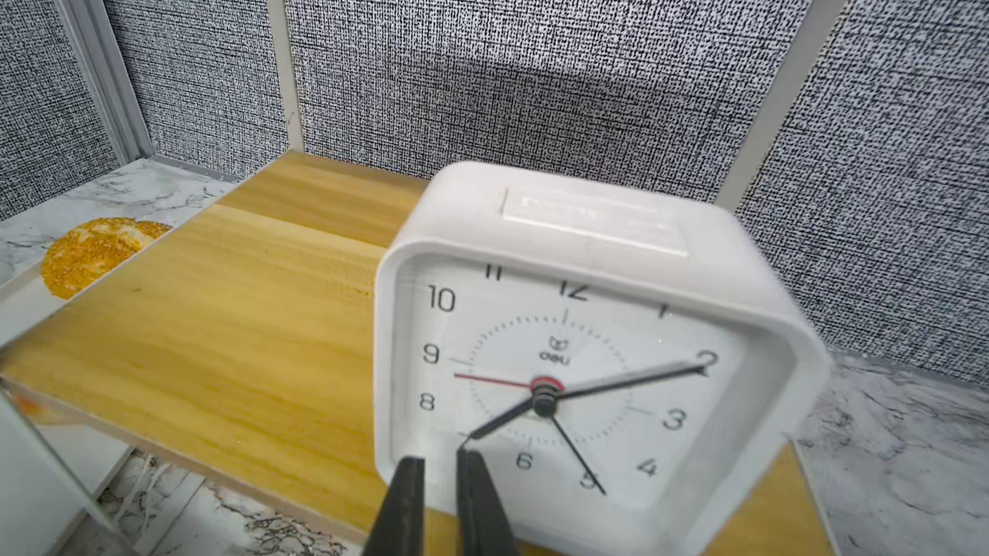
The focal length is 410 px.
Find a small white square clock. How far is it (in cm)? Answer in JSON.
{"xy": [595, 340], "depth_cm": 9.5}
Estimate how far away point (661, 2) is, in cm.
36.4
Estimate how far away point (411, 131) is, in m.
0.508
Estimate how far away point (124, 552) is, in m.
0.251
